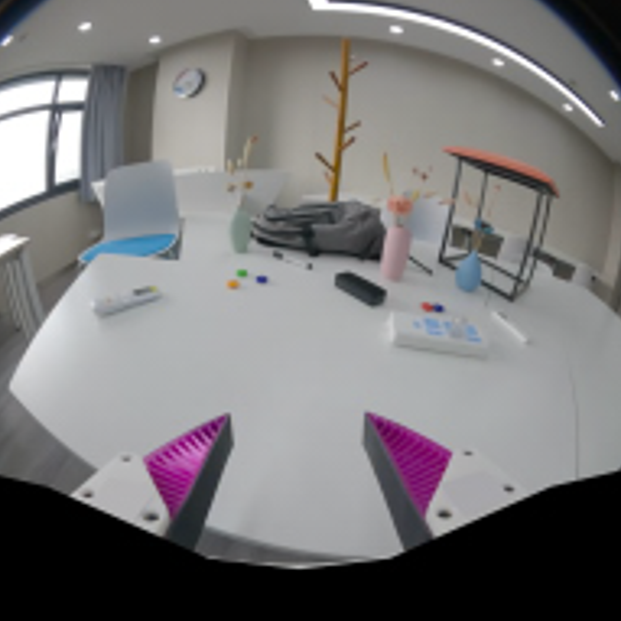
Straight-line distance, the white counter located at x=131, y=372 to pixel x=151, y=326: 5.2 in.
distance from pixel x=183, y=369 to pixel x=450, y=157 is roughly 123.3 in
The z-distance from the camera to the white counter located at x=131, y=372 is 14.5 in.
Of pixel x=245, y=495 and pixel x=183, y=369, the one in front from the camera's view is pixel x=245, y=495.
